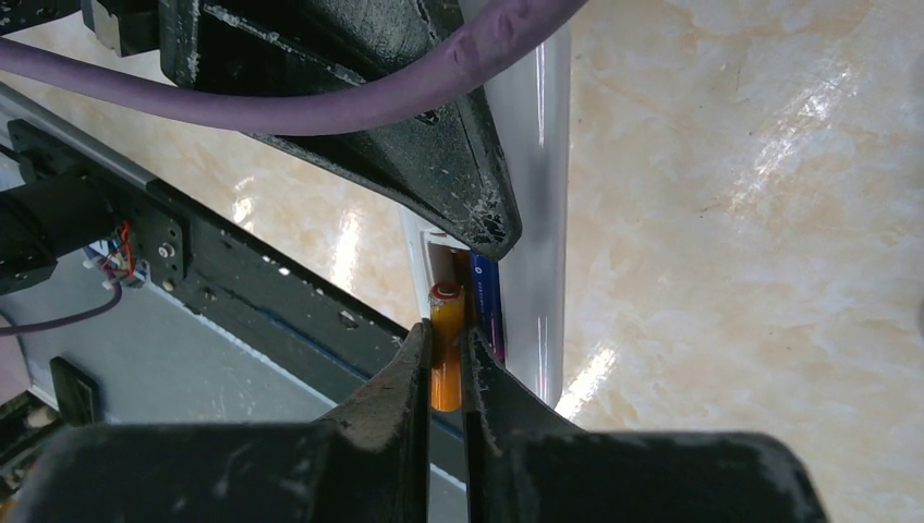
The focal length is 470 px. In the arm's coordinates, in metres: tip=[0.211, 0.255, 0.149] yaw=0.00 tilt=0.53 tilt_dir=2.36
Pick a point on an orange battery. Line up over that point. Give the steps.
Orange battery: at (445, 361)
Going straight down, the gripper lands at: (449, 329)
Gap right in the picture ≈ 0.004 m
Gap up in the picture ≈ -0.002 m
Picture right, in the arm's axes = (cos(yaw), sin(yaw)) = (cos(0.00), sin(0.00)) = (1.000, 0.000)
Picture up, in the arm's axes = (-sin(yaw), cos(yaw)) = (0.000, 1.000)
Move = gap right * picture right + gap up * picture up = 0.004 * (1.000, 0.000) + (-0.002) * (0.000, 1.000) = (0.004, -0.002) m
New position = tip + move = (0.211, 0.255) + (0.004, -0.002) = (0.215, 0.253) m
Length of the move = sqrt(0.004^2 + (-0.002)^2) = 0.004 m
Lined up before moving (within 0.02 m)? 0.004 < 0.02, so yes
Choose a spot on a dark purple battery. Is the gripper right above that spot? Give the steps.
Dark purple battery: at (486, 306)
Going straight down, the gripper lands at: (449, 329)
Gap right in the picture ≈ 0.014 m
Gap up in the picture ≈ 0.014 m
Picture right, in the arm's axes = (cos(yaw), sin(yaw)) = (cos(0.00), sin(0.00)) = (1.000, 0.000)
Picture up, in the arm's axes = (-sin(yaw), cos(yaw)) = (0.000, 1.000)
Move = gap right * picture right + gap up * picture up = 0.014 * (1.000, 0.000) + 0.014 * (0.000, 1.000) = (0.014, 0.014) m
New position = tip + move = (0.211, 0.255) + (0.014, 0.014) = (0.225, 0.269) m
Length of the move = sqrt(0.014^2 + 0.014^2) = 0.01980 m
Lined up (within 0.02 m)? 0.01980 < 0.02, so yes
